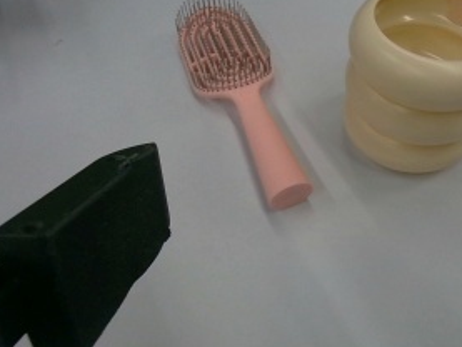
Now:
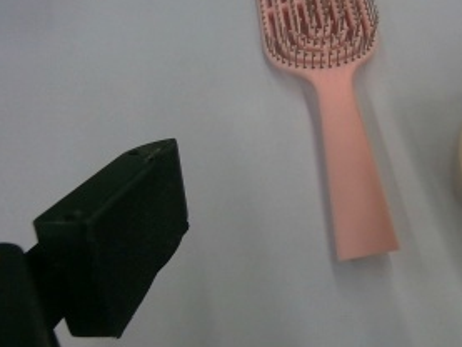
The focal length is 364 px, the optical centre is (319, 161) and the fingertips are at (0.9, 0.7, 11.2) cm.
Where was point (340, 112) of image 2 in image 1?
[255, 112]
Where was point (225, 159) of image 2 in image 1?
[173, 164]
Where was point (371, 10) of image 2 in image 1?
[266, 52]
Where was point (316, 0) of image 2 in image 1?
[225, 52]
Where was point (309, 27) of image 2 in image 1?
[223, 68]
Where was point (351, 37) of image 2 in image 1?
[254, 68]
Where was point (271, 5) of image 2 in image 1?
[193, 60]
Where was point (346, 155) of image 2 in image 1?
[262, 134]
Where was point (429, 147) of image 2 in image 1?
[325, 128]
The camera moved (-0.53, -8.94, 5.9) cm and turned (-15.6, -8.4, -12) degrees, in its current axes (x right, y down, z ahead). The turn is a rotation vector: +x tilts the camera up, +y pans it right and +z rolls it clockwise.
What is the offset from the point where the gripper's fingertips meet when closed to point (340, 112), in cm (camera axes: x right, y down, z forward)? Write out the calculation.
Match in image 1: (255, 112)
Lens distortion: small
With the camera's turn undone = (255, 112) rotated by (15.6, 8.4, 12) degrees = (329, -1)
Shift in y = -1 - 112 = -113 px
Pixels from centre = -1 - 161 = -162 px
Depth = (focal length * move down - pixels from centre * move ahead) / shift = (364 * (-8.94) - (-162) * 5.9) / (-113) = (-3254.16 - (-955.8)) / (-113) = -2298.36 / (-113) = 20.3 cm
Right of the camera = (x - centre x) * depth / focal length = (340 - 319) * 20.3 / 364 = 1.2 cm
Down from the camera = (y - centre y) * depth / focal length = (112 - 161) * 20.3 / 364 = -2.7 cm
From the fingertips = (right, down, depth) - fingertips = (1.2, -2.7, 20.3) - (0.9, 0.7, 11.2) = (0.3, -3.4, 9.1) cm
Between the fingers? no
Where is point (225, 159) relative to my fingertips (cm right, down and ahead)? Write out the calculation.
Match in image 1: (173, 164)
Lens distortion: small
With the camera's turn undone = (173, 164) rotated by (15.6, 8.4, 12) degrees = (240, 40)
Shift in y = 40 - 159 = -119 px
Pixels from centre = 40 - 161 = -121 px
Depth = (focal length * move down - pixels from centre * move ahead) / shift = (364 * (-8.94) - (-121) * 5.9) / (-119) = (-3254.16 - (-713.9)) / (-119) = -2540.26 / (-119) = 21.3 cm
Right of the camera = (x - centre x) * depth / focal length = (225 - 319) * 21.3 / 364 = -5.5 cm
Down from the camera = (y - centre y) * depth / focal length = (159 - 161) * 21.3 / 364 = -0.1 cm
From the fingertips = (right, down, depth) - fingertips = (-5.5, -0.1, 21.3) - (0.9, 0.7, 11.2) = (-6.4, -0.8, 10.1) cm
Between the fingers? no
